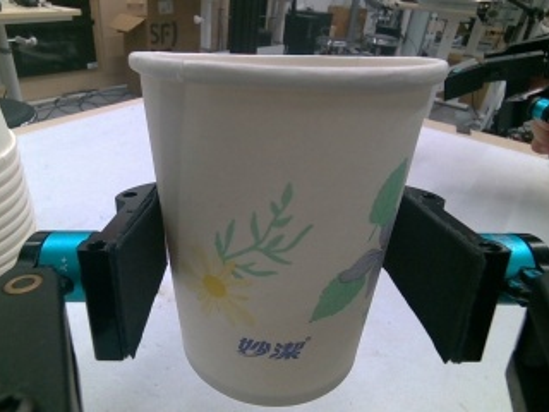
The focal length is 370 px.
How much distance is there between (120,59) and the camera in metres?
2.725

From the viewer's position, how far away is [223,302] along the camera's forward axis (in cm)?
8.3

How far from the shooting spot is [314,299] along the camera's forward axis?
81mm

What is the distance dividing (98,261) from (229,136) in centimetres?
3.5

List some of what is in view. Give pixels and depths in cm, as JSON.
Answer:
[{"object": "cup", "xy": [282, 172], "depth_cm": 6.6}]

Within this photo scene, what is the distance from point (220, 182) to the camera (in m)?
0.069

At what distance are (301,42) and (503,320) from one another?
3974 mm

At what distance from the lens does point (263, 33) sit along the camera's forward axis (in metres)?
2.747

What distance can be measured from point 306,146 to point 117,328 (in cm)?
5.2

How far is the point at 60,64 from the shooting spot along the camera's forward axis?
8.026ft

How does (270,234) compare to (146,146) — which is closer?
(270,234)

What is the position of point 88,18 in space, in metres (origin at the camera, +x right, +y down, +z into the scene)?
(-1.287, -1.300, 2.454)

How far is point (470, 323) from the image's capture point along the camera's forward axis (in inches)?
2.99

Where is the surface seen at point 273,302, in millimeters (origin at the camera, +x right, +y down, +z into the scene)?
(0, 21, 80)

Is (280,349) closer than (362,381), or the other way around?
(280,349)

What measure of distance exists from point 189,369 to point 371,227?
143 millimetres

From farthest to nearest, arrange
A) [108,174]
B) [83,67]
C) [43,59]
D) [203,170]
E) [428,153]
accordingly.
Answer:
[83,67], [43,59], [428,153], [108,174], [203,170]

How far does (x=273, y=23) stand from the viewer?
275.3cm
